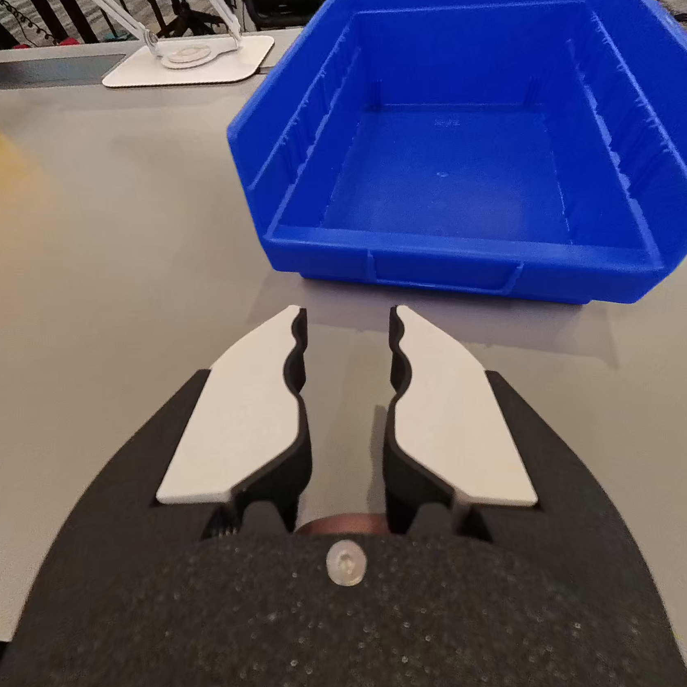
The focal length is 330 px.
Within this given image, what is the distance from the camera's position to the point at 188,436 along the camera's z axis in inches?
2.92

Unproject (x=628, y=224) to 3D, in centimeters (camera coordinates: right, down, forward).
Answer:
(15.2, -6.4, 17.1)

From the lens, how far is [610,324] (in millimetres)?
193

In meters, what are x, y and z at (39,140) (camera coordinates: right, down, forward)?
(-0.362, -0.241, 0.391)

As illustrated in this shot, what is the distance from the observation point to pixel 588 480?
0.07 meters

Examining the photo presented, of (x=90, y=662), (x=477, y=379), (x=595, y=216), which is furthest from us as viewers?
(x=595, y=216)

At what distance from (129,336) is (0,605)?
0.458 feet

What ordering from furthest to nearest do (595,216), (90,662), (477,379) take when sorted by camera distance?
(595,216)
(477,379)
(90,662)

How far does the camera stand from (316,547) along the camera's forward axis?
0.05 m

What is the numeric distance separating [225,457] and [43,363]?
8.86 inches

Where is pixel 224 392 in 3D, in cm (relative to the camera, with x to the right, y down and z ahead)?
(-3.1, 1.2, 8.6)

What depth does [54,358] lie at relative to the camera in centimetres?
21.9

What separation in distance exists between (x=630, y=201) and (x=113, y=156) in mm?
462

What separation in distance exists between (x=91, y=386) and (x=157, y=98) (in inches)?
16.77

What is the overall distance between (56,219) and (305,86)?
25.8cm

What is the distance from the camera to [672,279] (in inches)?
8.07

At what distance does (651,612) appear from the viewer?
0.05m

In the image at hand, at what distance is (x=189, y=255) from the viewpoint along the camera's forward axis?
0.854ft

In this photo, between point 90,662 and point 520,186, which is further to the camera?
point 520,186

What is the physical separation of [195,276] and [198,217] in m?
0.07

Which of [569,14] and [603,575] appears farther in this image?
[569,14]

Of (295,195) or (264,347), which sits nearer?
(264,347)

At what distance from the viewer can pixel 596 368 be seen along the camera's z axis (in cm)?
18.0
